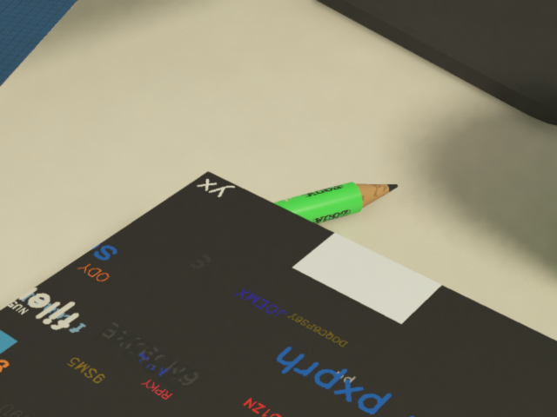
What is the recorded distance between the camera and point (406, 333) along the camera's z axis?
0.832ft

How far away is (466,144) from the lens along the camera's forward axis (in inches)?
14.91

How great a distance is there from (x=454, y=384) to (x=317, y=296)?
0.041 meters

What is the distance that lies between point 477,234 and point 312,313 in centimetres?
9.8

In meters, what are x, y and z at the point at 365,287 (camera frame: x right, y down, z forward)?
(0.021, 0.019, 0.266)

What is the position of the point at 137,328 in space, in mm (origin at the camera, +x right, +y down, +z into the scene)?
(-32, 28, 253)

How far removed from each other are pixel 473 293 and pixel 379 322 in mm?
69

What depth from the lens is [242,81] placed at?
410 millimetres

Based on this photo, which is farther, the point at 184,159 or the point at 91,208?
the point at 184,159

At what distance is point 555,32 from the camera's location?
42.4cm

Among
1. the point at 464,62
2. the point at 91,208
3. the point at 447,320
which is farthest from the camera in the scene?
the point at 464,62

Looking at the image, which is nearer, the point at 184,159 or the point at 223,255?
the point at 223,255

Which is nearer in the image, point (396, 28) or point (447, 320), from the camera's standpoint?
point (447, 320)

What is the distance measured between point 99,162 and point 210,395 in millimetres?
147

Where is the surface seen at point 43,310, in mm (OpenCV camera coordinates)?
(-55, 24, 258)

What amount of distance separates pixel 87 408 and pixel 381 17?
24.6cm

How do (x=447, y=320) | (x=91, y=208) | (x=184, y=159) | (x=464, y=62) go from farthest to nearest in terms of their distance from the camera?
(x=464, y=62) > (x=184, y=159) > (x=91, y=208) > (x=447, y=320)

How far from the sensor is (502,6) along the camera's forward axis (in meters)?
0.441

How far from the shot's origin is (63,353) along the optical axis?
9.71 inches

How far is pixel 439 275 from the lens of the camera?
32.3 centimetres

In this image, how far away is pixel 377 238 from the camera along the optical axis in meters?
0.336

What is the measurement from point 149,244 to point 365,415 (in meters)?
0.076

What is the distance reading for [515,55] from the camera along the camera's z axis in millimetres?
409
